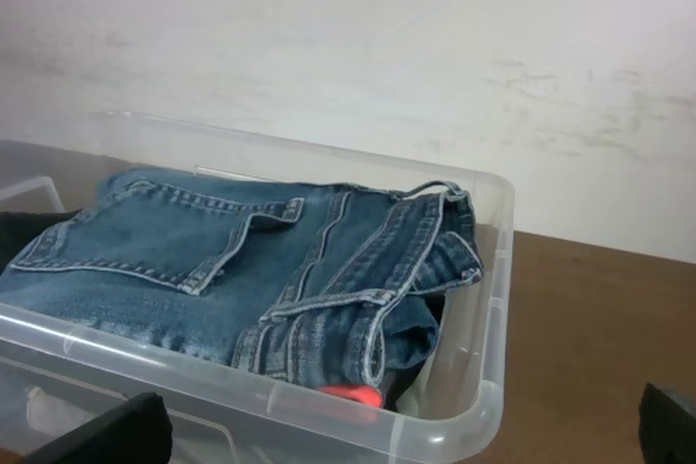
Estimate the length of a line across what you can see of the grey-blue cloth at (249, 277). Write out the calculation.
Actual size ≈ 25.2 cm
Edges: (9, 266), (450, 288)
Apparent size = √((450 - 9)² + (288 - 266)²) = 442 px
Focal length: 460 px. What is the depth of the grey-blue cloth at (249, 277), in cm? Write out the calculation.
Depth = focal length · actual size / apparent size = 460 · 25.2 / 442 = 26.2 cm
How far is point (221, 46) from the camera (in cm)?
59.2
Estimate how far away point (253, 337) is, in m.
0.194
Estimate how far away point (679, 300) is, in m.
0.488
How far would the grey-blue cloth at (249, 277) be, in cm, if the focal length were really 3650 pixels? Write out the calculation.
Depth = focal length · actual size / apparent size = 3650 · 25.2 / 442 = 208.1 cm
